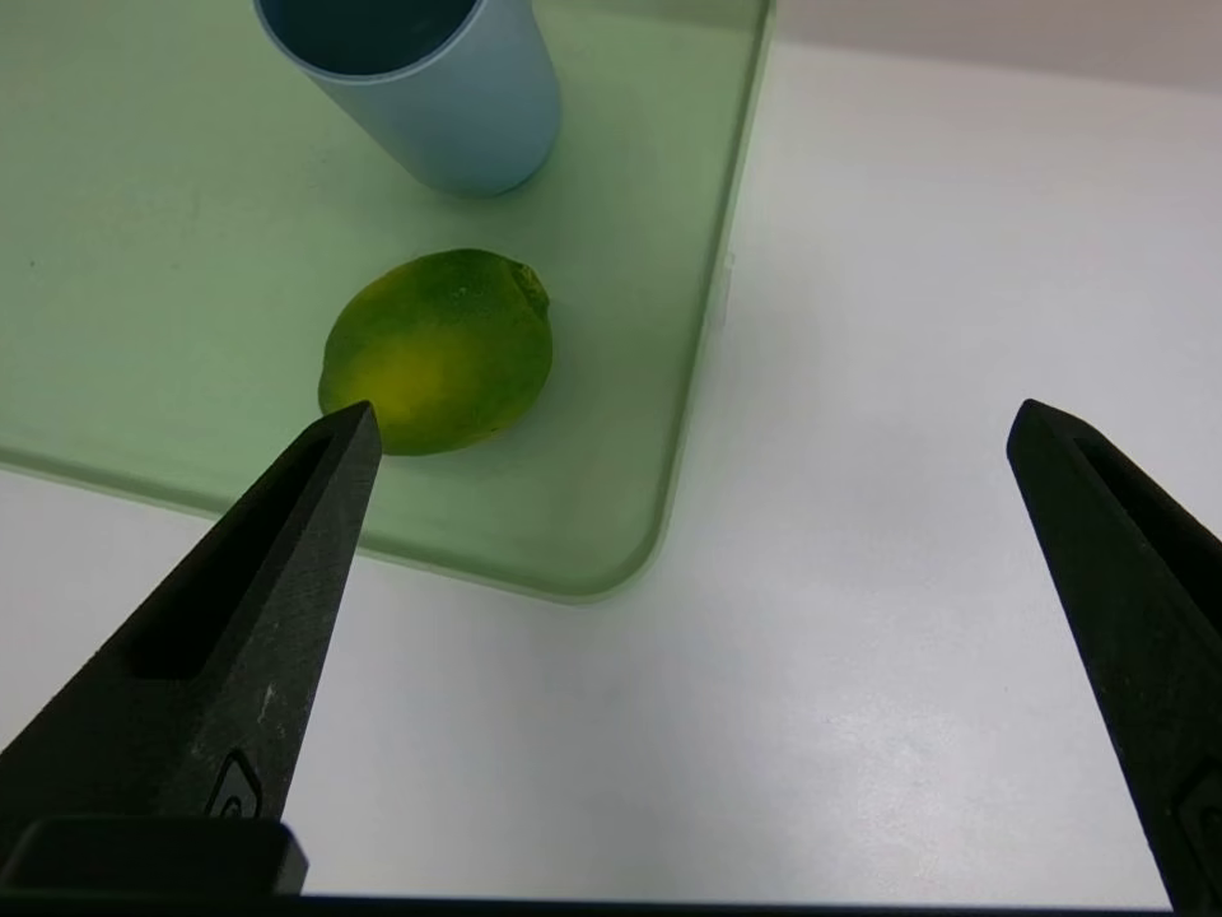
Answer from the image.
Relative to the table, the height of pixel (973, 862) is 0.0 cm.
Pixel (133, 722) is 24.6 cm above the table.
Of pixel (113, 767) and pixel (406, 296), pixel (406, 296) is lower.
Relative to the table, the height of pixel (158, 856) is 25.8 cm.
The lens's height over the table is 31.3 cm.
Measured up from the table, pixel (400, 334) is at 6.3 cm.
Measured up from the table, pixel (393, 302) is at 6.1 cm.
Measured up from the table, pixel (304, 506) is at 21.8 cm.
